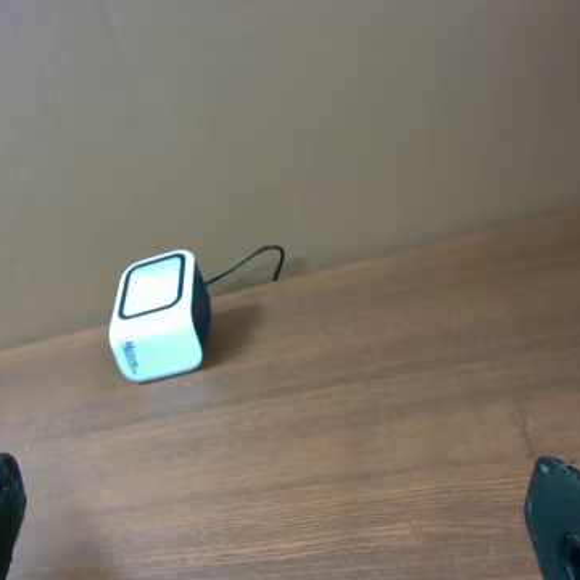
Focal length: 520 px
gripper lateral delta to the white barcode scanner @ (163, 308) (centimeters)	left 11.2
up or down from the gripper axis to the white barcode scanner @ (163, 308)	down
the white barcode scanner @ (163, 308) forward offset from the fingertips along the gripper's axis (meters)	0.385
